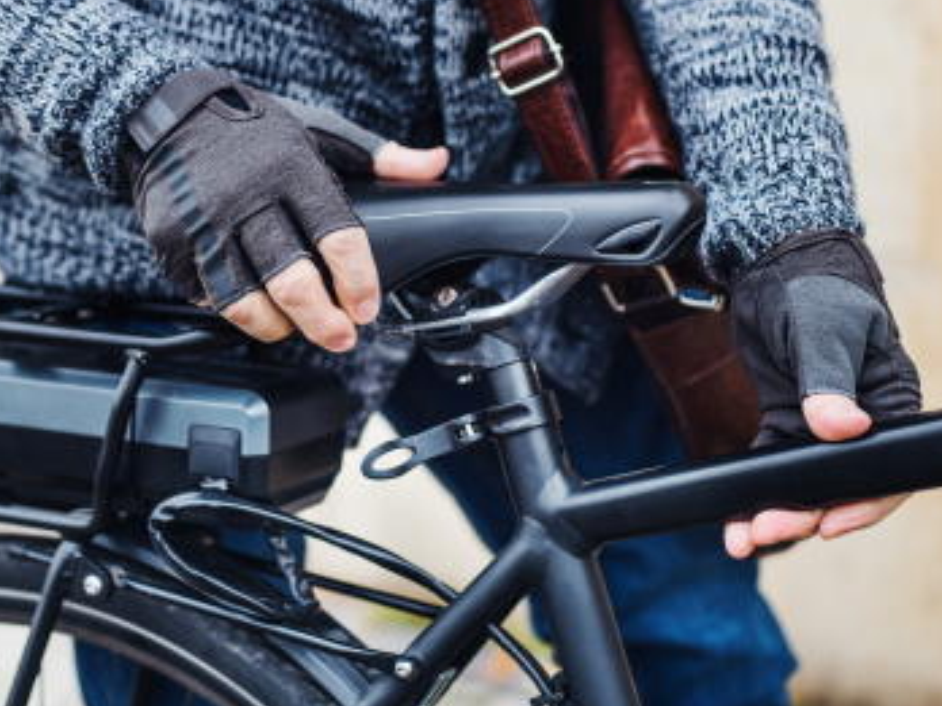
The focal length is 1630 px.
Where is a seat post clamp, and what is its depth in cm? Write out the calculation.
Position in the image: (461, 434)
Edges: (364, 469), (556, 404)
Size in the image = sqrt((556 - 364)**2 + (469 - 404)**2) = 203 px
Physical size ~ 9.7 cm
Depth = focal length * physical size / size in the image = 1630 * 9.7 / 203 = 77.9 cm
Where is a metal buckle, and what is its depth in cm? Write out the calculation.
Position in the image: (672, 296)
Edges: (602, 290), (724, 296)
Size in the image = sqrt((724 - 602)**2 + (296 - 290)**2) = 122 px
Physical size ~ 6.5 cm
Depth = focal length * physical size / size in the image = 1630 * 6.5 / 122 = 86.8 cm
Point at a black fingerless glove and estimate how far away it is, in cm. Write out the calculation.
Position in the image: (236, 182)
Edges: (133, 190), (372, 169)
Size in the image = sqrt((372 - 133)**2 + (190 - 169)**2) = 240 px
Physical size ~ 10.5 cm
Depth = focal length * physical size / size in the image = 1630 * 10.5 / 240 = 71.3 cm
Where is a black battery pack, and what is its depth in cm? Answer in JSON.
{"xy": [12, 412], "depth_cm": 80.9}
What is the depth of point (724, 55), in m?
0.861
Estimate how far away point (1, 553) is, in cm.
84.4
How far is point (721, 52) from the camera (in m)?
0.863
